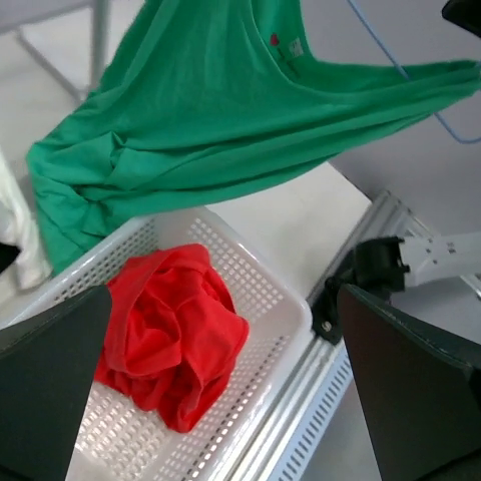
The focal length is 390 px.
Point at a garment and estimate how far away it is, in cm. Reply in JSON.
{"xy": [176, 335], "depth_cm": 42.0}
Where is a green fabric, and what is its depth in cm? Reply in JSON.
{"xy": [202, 114], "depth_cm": 45.1}
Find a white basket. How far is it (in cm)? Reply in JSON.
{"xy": [125, 441], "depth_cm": 47.3}
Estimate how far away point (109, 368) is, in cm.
46.5
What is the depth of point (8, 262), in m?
0.51
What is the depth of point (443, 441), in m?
0.08
